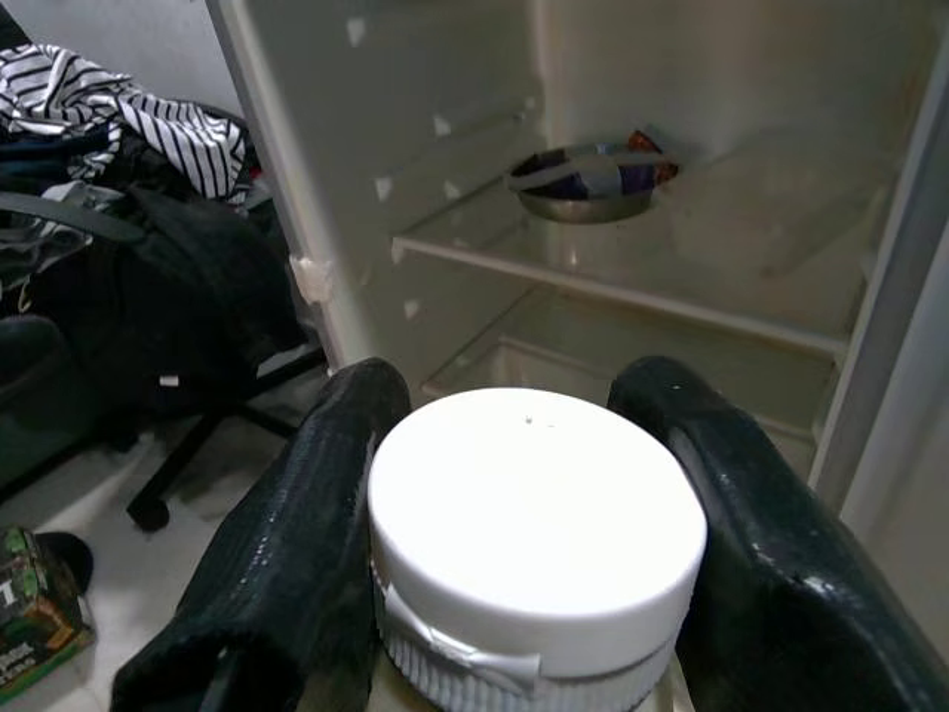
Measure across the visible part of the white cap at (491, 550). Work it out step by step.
Physical size ~ 3.4 cm
Edges: (372, 550), (705, 550)
Size in the image = 705 - 372 = 333 px
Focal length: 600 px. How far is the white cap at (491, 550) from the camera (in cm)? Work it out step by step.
Distance from the camera = focal length * physical size / size in the image = 600 * 3.4 / 333 = 6.1 cm
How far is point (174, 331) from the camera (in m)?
0.886
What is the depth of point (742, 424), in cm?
7.2
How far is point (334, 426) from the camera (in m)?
0.073
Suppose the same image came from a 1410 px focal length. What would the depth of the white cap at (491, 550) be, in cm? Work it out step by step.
Distance from the camera = focal length * physical size / size in the image = 1410 * 3.4 / 333 = 14.4 cm
